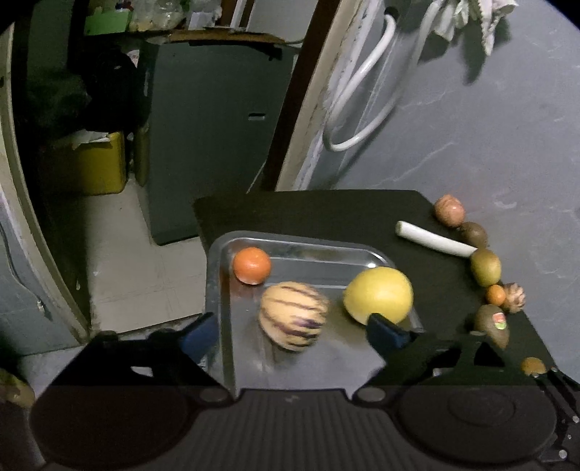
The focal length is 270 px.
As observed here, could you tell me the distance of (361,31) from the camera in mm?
451

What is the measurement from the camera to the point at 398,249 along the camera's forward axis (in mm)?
361

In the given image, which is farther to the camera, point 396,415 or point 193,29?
point 193,29

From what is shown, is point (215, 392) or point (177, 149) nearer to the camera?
point (215, 392)

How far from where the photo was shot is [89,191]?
1.157m

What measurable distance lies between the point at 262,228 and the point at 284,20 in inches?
43.35

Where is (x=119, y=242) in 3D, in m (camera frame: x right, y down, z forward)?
(-0.814, -0.043, 1.079)

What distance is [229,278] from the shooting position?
0.796 feet

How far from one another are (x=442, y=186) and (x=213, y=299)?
0.519 meters

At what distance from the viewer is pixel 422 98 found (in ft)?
1.587

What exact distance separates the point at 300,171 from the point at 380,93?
0.310 m

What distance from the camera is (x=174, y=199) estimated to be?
3.316 ft

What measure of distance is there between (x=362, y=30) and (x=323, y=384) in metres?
0.680

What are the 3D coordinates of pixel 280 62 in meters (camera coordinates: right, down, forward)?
(-0.045, -0.686, 0.804)

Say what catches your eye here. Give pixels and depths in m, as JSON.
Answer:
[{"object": "striped cream melon", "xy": [293, 315], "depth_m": 0.178}, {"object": "metal tray", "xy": [311, 246], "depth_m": 0.288}, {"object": "large yellow citrus", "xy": [378, 299], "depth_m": 0.219}]

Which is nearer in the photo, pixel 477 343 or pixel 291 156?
pixel 477 343

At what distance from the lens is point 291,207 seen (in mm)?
349

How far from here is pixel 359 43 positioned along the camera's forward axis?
1.545ft
